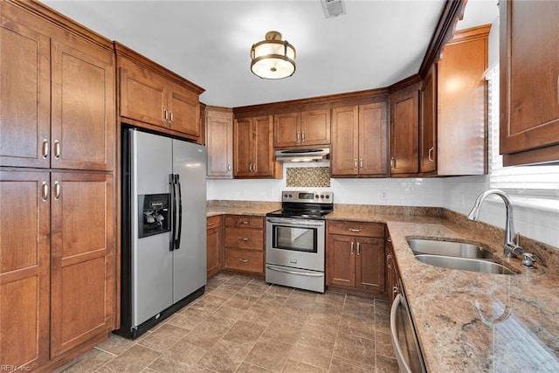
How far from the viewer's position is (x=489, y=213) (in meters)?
1.73

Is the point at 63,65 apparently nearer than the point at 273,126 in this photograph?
Yes

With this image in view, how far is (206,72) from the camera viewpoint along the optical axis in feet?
7.98

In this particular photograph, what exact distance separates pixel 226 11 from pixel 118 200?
5.34ft

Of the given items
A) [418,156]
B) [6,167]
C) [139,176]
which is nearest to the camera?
[6,167]

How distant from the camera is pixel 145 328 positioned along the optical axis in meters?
2.10

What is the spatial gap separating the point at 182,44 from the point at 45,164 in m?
1.28

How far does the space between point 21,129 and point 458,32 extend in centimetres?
296

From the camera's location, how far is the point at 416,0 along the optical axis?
1456 mm

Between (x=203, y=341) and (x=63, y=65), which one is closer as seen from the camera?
(x=63, y=65)

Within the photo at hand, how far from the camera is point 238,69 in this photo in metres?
2.36

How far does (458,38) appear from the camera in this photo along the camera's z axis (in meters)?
1.78

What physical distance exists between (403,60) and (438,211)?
1791 mm

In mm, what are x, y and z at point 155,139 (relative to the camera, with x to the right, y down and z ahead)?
(-1085, -414, 2131)

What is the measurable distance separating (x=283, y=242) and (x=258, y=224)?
1.31ft

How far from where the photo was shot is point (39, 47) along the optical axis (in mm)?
1528

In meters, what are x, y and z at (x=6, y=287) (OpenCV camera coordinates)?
(-1.57, 0.58, 1.39)

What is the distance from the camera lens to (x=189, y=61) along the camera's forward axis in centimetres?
220

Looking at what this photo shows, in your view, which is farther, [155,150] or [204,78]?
[204,78]

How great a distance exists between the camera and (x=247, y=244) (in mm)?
3256

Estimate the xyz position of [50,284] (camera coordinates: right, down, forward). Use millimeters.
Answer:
(-1498, 639, 1586)

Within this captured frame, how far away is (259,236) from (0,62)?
263 centimetres

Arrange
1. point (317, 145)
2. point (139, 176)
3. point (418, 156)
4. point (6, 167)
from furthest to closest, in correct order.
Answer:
point (317, 145)
point (418, 156)
point (139, 176)
point (6, 167)
